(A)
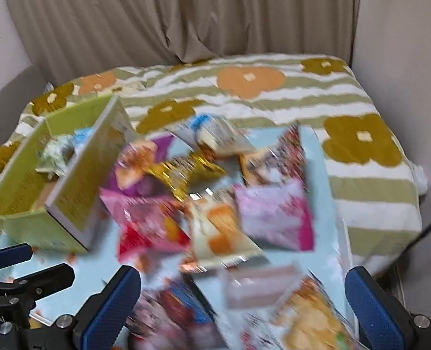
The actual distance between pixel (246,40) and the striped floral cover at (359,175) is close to 103.5 cm.
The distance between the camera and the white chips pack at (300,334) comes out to 14.6 cm.
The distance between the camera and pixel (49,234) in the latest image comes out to 28.7 cm.
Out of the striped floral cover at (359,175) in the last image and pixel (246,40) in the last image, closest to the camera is the striped floral cover at (359,175) in the last image.
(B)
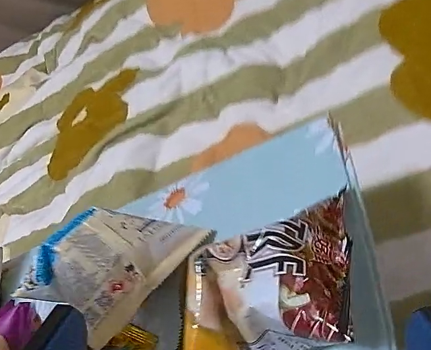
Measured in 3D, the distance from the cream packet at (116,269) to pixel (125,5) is 74.1 cm.
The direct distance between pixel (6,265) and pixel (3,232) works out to 43.0 cm.
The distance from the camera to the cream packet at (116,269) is 23.7 cm.
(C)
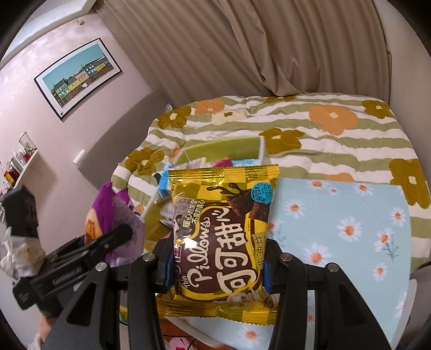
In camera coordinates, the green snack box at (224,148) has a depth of 39.3 cm.
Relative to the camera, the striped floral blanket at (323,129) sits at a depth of 62.7 cm.
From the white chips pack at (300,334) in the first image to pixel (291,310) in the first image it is 2.3 cm.
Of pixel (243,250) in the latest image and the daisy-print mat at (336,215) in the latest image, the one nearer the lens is pixel (243,250) in the latest image.
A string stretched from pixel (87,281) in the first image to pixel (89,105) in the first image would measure 35.3 cm.
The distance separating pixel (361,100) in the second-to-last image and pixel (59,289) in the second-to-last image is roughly 38.6 cm.
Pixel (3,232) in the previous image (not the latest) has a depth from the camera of 78.0 cm.
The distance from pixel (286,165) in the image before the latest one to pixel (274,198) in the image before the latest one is 2.5 cm.
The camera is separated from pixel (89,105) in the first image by 45.7 cm.
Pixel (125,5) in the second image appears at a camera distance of 82.3 cm.
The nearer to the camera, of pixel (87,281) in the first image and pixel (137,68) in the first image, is pixel (87,281) in the first image.
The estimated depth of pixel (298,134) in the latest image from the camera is 66.7 cm.
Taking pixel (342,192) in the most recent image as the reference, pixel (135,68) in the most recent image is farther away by 83.2 cm.
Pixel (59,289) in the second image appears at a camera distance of 24.1 cm.
